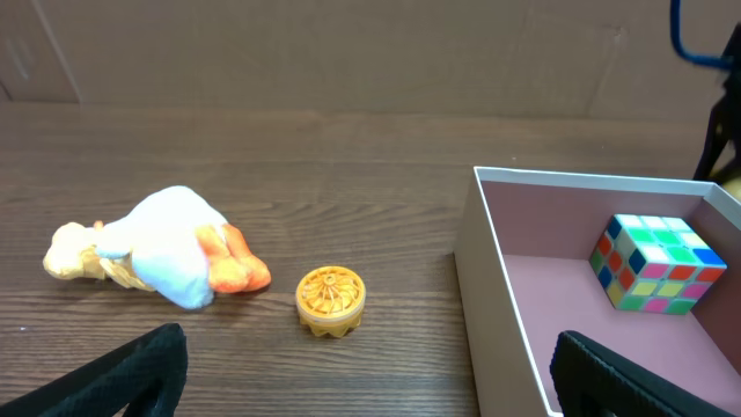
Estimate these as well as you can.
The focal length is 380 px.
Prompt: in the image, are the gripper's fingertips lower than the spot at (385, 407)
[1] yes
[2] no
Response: [2]

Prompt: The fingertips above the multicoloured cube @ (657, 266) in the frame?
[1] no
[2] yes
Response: [1]

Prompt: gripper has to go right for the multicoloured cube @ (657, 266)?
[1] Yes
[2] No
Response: [1]

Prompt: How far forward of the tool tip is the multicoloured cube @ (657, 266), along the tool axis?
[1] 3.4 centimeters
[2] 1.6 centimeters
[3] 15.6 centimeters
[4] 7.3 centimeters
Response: [3]

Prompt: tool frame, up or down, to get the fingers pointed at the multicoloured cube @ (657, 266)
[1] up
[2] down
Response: [2]

